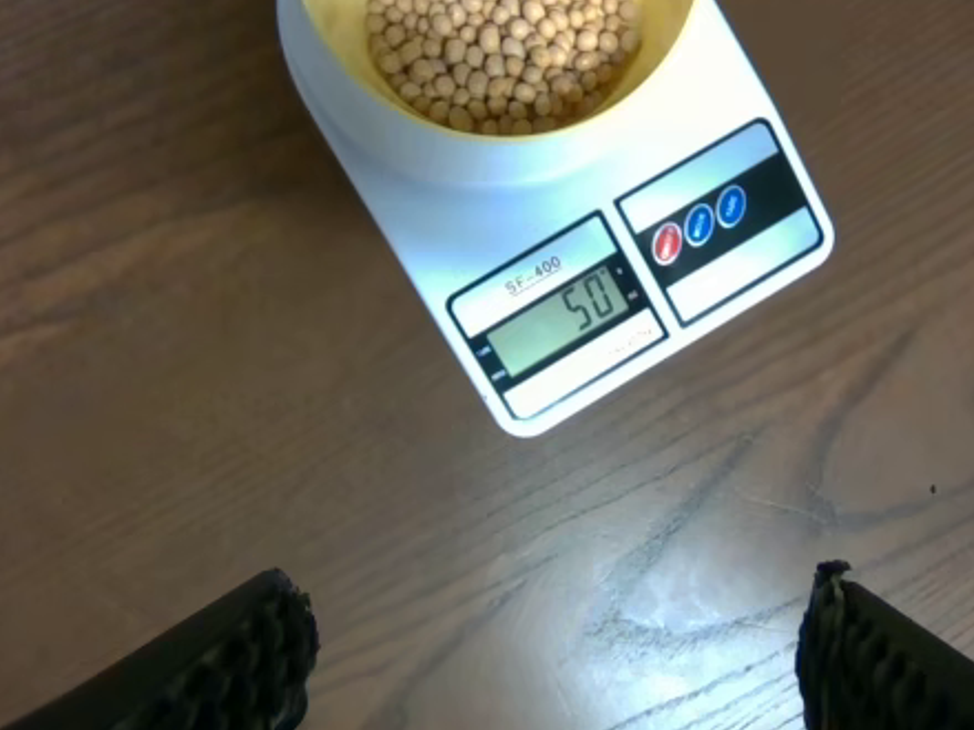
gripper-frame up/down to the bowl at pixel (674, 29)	up 2.7in
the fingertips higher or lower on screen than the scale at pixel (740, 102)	lower
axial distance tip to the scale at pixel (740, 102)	8.5in
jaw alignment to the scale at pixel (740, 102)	right 2.6in and up 1.7in
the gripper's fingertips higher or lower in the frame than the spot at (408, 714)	higher
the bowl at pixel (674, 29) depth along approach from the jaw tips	6.4in
